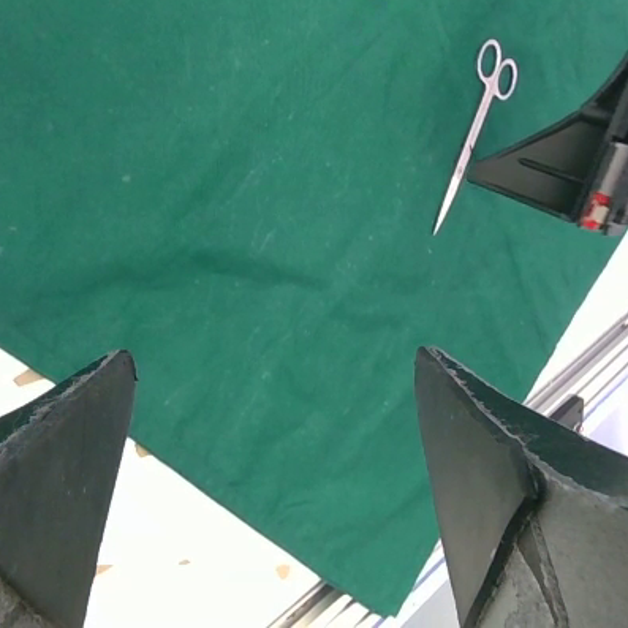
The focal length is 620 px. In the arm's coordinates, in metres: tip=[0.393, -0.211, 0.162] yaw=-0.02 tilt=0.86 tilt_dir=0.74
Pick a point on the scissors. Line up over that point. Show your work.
Scissors: at (491, 81)
Where the gripper would land: (62, 235)
Offset right in the picture ≈ 0.299 m
Offset up in the picture ≈ 0.059 m
Picture right, in the arm's axes = (cos(yaw), sin(yaw)) = (cos(-0.02), sin(-0.02)) = (1.000, -0.020)
Picture up, in the arm's axes = (-sin(yaw), cos(yaw)) = (0.020, 1.000)
Move = offset right × picture right + offset up × picture up = 0.299 × (1.000, -0.020) + 0.059 × (0.020, 1.000) = (0.300, 0.053) m
Target = tip + move = (0.393, -0.211) + (0.300, 0.053) = (0.693, -0.158) m
Length of the move = √(0.300² + 0.053²) = 0.305 m
Lined up to begin with (within 0.02 m)? 0.305 ≥ 0.02, so no
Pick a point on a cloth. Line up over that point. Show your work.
Cloth: at (146, 113)
Where the gripper would land: (62, 235)
Offset right in the picture ≈ 0.041 m
Offset up in the picture ≈ 0.047 m
Picture right, in the arm's axes = (cos(yaw), sin(yaw)) = (cos(-0.02), sin(-0.02)) = (1.000, -0.020)
Picture up, in the arm's axes = (-sin(yaw), cos(yaw)) = (0.020, 1.000)
Move = offset right × picture right + offset up × picture up = 0.041 × (1.000, -0.020) + 0.047 × (0.020, 1.000) = (0.042, 0.046) m
Target = tip + move = (0.393, -0.211) + (0.042, 0.046) = (0.435, -0.165) m
Length of the move = √(0.042² + 0.046²) = 0.062 m
Lined up to begin with (within 0.02 m)? 0.062 ≥ 0.02, so no
